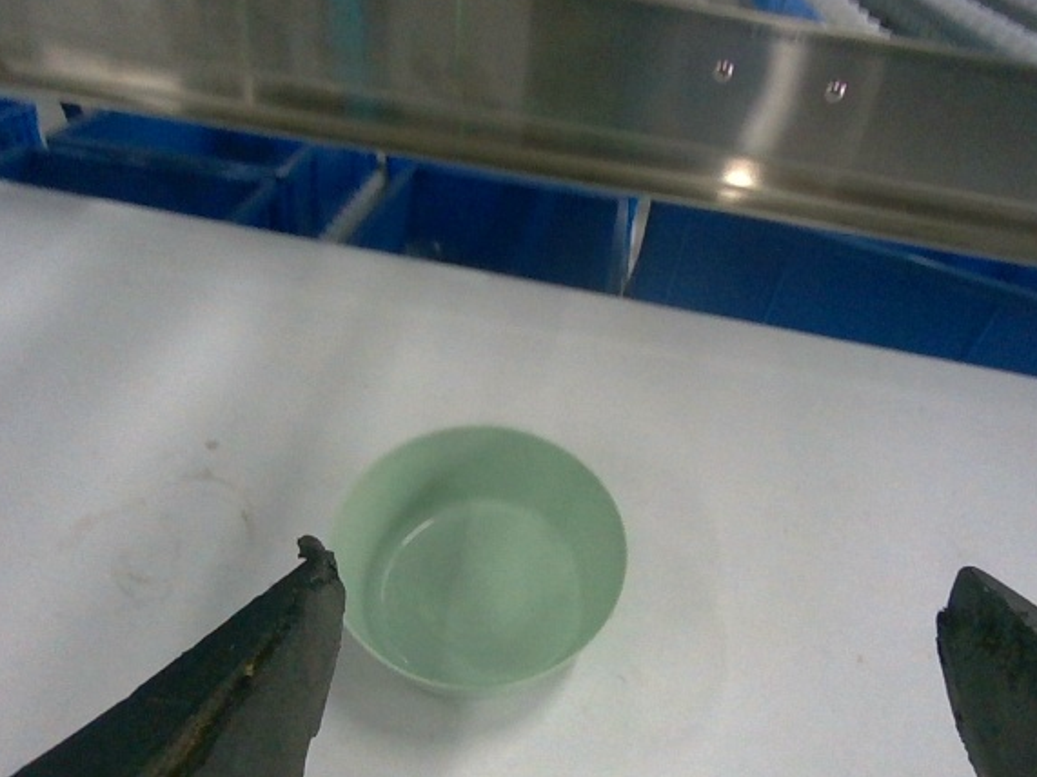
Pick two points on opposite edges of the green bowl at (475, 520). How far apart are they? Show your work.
True size ≈ 11.4 cm
Edges: (459, 428), (506, 687)
Size in the image = √((506 - 459)² + (687 - 428)²) = 263 px
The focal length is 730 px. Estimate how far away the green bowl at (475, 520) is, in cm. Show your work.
Distance from the camera = focal length · true size / size in the image = 730 · 11.4 / 263 = 31.6 cm
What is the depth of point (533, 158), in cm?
40.7
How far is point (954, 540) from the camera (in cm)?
39.0
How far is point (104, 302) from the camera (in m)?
0.426
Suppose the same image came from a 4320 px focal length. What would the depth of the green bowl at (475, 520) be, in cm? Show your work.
Distance from the camera = focal length · true size / size in the image = 4320 · 11.4 / 263 = 187.3 cm
